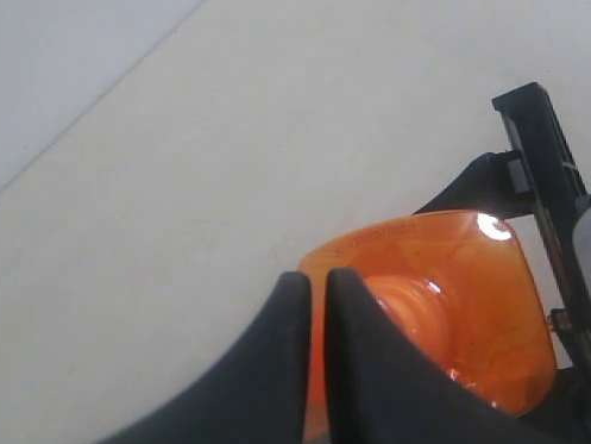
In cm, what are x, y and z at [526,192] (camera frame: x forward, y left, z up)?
(20.6, -8.2, 1.1)

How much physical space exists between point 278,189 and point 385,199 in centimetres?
8.1

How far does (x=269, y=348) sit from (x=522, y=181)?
15.1cm

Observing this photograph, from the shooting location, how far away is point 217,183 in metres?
0.451

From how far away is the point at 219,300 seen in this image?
0.419 metres

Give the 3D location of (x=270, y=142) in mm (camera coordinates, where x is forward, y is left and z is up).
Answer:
(458, 20, 63)

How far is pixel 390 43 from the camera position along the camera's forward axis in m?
0.474

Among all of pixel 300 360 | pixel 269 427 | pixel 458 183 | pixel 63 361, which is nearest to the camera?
pixel 269 427

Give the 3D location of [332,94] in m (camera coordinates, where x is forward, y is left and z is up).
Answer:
(0.464, -0.030, 0.102)

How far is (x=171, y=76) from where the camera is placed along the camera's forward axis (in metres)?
0.494

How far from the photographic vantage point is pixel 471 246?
0.180 m

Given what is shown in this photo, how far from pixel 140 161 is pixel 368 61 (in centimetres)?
20.0

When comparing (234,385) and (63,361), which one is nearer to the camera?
(234,385)

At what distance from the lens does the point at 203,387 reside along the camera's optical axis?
75mm

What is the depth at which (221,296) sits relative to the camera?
1.376 feet

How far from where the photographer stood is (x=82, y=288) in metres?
0.436

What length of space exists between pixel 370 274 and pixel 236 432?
0.395 ft

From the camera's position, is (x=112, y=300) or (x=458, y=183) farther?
(x=112, y=300)

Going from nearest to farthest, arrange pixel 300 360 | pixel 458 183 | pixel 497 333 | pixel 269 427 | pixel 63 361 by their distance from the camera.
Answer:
pixel 269 427
pixel 300 360
pixel 497 333
pixel 458 183
pixel 63 361

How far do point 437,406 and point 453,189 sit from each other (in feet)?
0.493

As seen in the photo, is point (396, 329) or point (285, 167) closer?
point (396, 329)

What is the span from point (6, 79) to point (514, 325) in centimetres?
40.0

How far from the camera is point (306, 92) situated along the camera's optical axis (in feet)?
1.539
